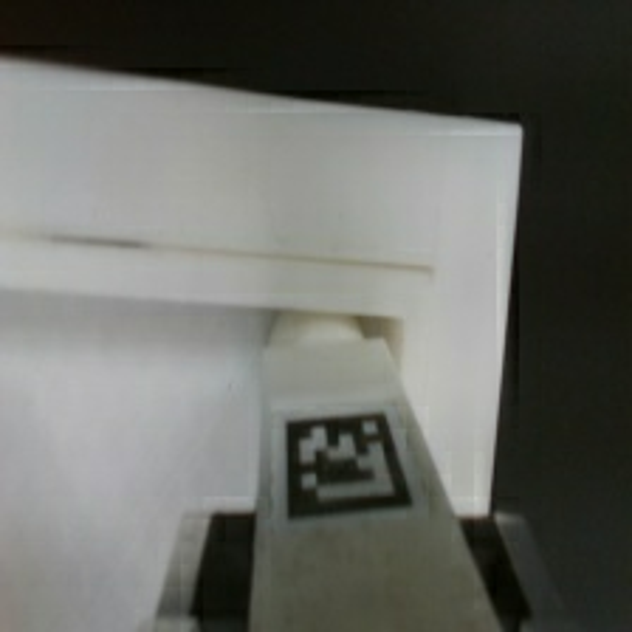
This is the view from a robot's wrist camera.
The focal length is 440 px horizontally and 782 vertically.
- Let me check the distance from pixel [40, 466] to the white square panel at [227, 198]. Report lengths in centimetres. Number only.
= 8.1
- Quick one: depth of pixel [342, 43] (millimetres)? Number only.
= 130
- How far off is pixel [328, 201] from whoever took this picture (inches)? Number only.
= 4.3
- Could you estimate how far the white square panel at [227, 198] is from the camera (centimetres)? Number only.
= 10.5
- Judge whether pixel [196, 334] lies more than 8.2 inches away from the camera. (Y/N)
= N
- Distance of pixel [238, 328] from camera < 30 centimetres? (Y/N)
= Y
